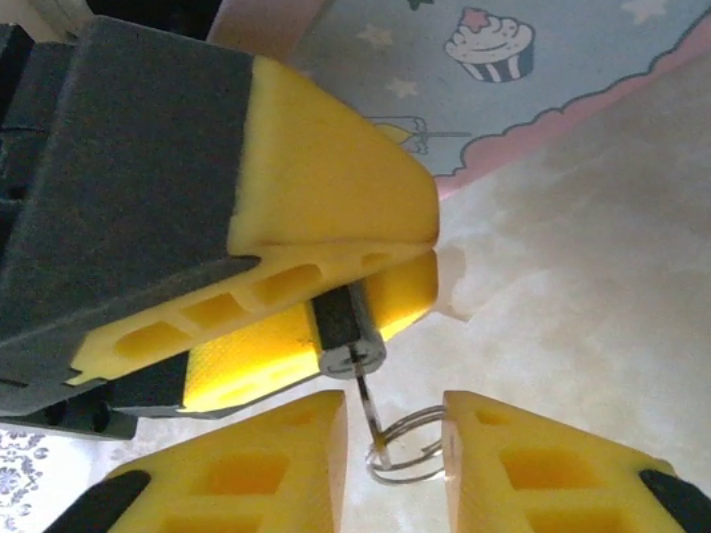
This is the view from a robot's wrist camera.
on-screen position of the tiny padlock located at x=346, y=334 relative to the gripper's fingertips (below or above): Above.
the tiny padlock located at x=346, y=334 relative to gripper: Left by 0.9cm, up by 1.4cm and forward by 0.6cm.
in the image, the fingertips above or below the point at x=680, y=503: Above.
